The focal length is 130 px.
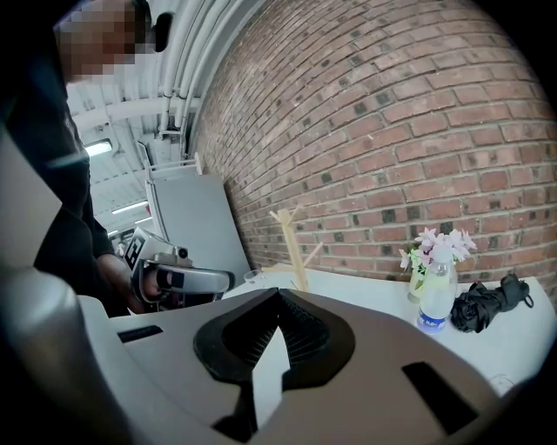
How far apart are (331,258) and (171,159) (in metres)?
2.833

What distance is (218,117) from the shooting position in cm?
89.1

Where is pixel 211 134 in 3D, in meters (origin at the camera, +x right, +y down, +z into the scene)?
(-0.667, -0.874, 1.056)

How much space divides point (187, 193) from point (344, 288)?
41.69 inches

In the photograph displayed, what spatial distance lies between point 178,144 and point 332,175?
2.400 m

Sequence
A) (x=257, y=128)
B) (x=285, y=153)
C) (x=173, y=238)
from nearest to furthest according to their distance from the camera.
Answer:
(x=285, y=153)
(x=257, y=128)
(x=173, y=238)

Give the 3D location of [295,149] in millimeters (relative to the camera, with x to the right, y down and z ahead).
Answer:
(65, -316, 518)

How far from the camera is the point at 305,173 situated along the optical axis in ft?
1.703

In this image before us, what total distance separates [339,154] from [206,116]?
1.485 meters

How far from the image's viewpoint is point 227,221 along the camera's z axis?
0.984 meters

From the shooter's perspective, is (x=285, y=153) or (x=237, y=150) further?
(x=237, y=150)

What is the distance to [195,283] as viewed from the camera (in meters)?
0.129

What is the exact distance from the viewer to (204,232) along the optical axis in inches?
33.60

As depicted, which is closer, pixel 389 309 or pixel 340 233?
pixel 389 309

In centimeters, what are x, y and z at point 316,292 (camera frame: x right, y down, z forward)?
(14.1, 27.1, 47.2)

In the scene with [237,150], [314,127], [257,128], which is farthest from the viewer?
[237,150]

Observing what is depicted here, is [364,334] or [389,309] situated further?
[389,309]

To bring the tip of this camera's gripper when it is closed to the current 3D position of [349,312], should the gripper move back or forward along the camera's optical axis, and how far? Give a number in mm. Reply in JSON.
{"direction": "back", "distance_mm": 40}

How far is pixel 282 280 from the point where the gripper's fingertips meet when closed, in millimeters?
571

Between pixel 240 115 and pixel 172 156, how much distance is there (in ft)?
6.568

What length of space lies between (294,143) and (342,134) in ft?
0.685

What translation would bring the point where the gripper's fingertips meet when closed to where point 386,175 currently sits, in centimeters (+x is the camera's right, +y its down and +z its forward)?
(32.6, -19.8, 21.1)

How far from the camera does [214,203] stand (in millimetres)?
926

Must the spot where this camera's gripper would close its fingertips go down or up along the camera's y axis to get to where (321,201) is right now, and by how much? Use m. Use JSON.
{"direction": "up", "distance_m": 0.142}

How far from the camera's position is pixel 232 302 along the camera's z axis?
8.0cm

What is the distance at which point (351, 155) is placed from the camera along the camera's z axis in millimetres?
375

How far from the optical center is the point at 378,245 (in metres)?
0.392
